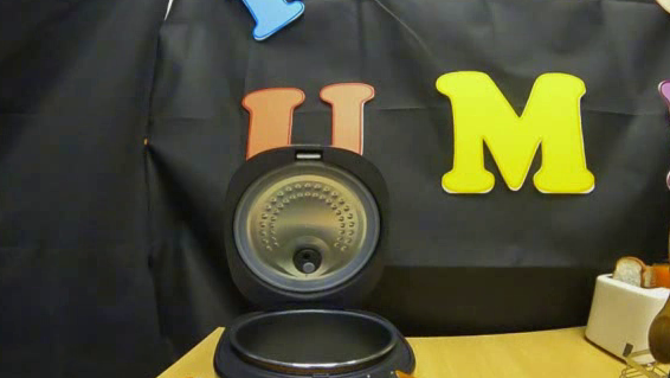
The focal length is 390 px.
Measure how much further back the point at (59, 104) is relative to the point at (31, 332).
A) 108.5 cm B) 52.1 cm C) 12.0 cm D) 25.1 cm
C
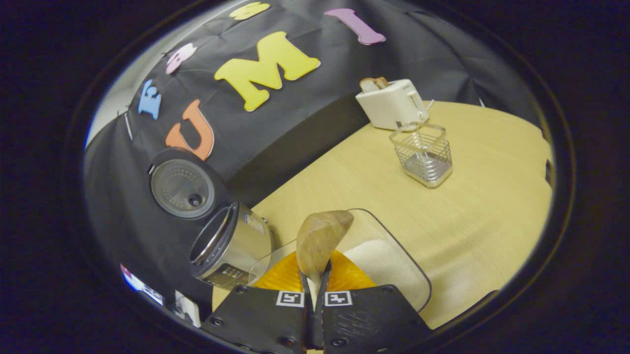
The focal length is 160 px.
Measure how much further back the point at (226, 123) is relative to the point at (361, 205).
A) 83.9 cm B) 20.7 cm C) 41.7 cm
B
